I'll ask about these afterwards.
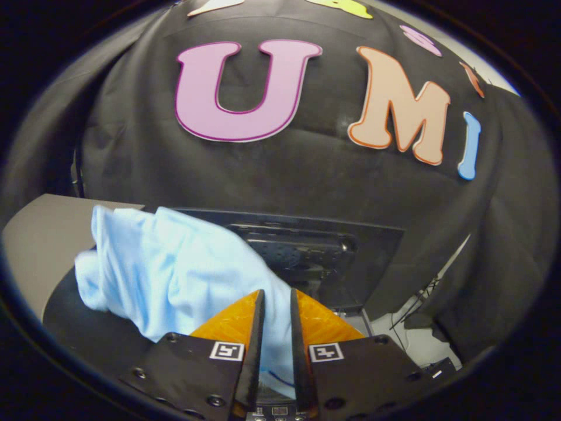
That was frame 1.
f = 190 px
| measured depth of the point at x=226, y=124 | 342 mm |
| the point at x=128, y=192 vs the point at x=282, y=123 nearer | the point at x=282, y=123 |
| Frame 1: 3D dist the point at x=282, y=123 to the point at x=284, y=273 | 306 mm |
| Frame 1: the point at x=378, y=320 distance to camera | 811 mm |
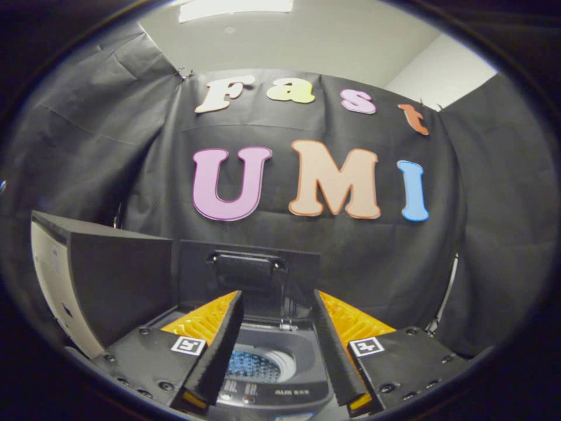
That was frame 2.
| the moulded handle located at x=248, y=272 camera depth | 394 mm |
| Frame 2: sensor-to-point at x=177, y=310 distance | 377 mm |
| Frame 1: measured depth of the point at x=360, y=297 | 304 mm |
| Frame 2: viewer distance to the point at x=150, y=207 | 655 mm |
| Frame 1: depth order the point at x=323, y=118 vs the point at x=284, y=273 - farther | the point at x=323, y=118 |
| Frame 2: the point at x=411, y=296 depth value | 557 mm |
